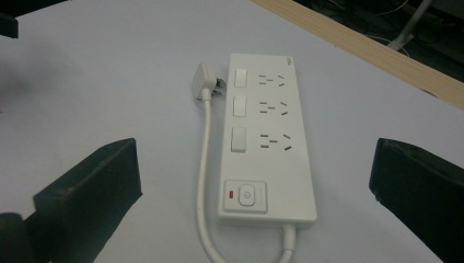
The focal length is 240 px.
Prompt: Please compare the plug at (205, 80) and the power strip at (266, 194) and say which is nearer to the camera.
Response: power strip

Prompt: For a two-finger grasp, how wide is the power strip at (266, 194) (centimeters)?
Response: 8.3

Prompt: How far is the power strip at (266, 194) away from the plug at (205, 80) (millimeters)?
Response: 145

